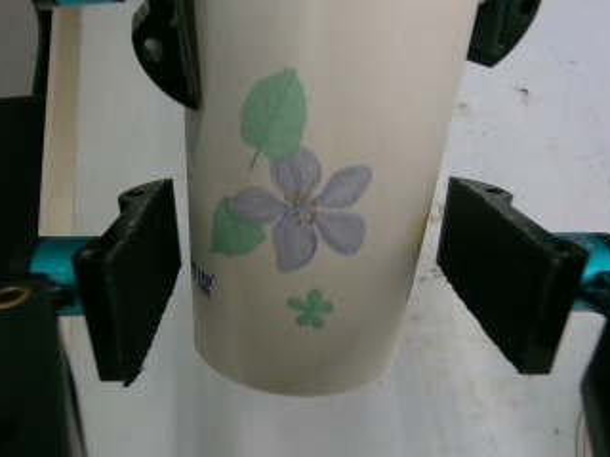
**Question:** How far does point [485, 408] lie from the point of view of this shot, in centimetres? No need to be exact. Just the number.
**Answer:** 18

**Question:** Now find how far point [485, 408] is from point [494, 271]. Measure in centimetres. No need to be exact. Just the number.
**Answer:** 13

**Question:** Say whether point [109, 111] sits closer to the lens than point [494, 271] does. Answer yes or no.
**Answer:** no

